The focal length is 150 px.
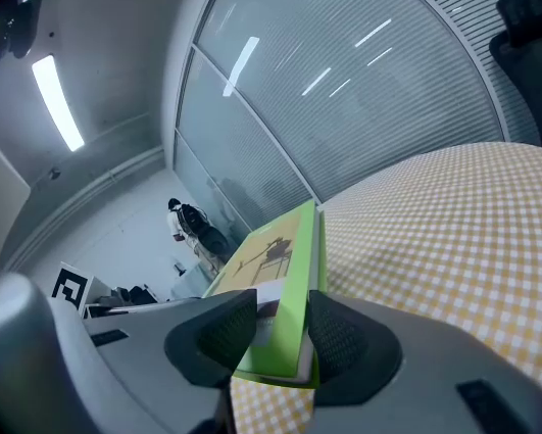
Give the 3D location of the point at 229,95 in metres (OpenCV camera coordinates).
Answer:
(-0.322, -0.894, 0.956)

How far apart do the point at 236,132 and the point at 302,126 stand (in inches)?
23.25

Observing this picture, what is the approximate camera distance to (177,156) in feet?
7.092

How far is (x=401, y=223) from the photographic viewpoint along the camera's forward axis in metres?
0.262

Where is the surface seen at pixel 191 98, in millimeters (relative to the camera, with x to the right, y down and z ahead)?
(-803, -1158, 1221)

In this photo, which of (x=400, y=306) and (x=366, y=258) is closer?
(x=400, y=306)

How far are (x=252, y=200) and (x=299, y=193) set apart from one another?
584 mm

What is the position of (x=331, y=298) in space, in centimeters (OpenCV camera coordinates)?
(3.4, 4.7, 7.9)

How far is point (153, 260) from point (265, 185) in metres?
2.388

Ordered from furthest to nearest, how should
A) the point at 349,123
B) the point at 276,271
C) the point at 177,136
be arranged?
the point at 177,136, the point at 349,123, the point at 276,271

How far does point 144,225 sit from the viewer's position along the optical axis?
230.1 centimetres

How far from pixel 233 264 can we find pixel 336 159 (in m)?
0.823

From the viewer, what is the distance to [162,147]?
7.554 feet

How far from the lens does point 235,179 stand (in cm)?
150.6

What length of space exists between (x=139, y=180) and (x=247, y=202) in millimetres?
2406

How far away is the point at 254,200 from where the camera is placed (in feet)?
4.945

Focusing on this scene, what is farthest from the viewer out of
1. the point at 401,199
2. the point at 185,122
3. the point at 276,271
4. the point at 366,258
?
the point at 185,122

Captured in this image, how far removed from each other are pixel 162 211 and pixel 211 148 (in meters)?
1.801

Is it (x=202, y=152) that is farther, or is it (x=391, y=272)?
(x=202, y=152)

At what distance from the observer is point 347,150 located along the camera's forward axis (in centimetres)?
72.0

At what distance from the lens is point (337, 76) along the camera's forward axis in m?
0.525

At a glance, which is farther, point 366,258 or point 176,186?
point 176,186

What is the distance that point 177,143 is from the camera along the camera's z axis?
191.9 centimetres
